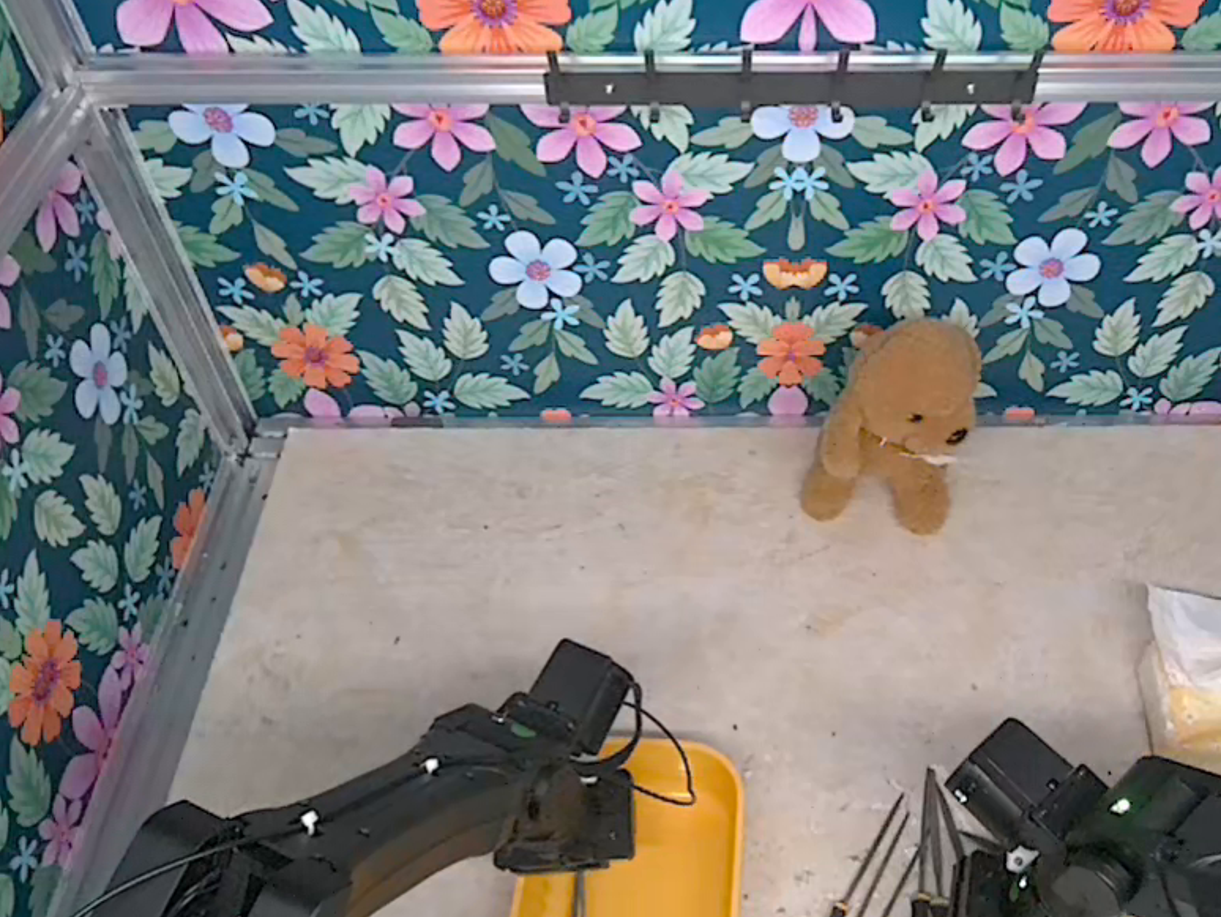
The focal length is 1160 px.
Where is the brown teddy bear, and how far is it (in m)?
(903, 415), 1.018 m
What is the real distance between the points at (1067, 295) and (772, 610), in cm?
43.1
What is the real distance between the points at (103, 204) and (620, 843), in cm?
72.6
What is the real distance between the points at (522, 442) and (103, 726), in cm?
47.3
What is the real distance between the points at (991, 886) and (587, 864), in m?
0.281
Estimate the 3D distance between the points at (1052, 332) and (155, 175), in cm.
86.9
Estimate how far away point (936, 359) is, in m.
0.998
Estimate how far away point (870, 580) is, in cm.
110.0
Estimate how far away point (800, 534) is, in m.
1.141
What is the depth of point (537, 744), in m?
0.683
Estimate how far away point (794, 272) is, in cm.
113.2
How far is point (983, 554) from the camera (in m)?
1.124
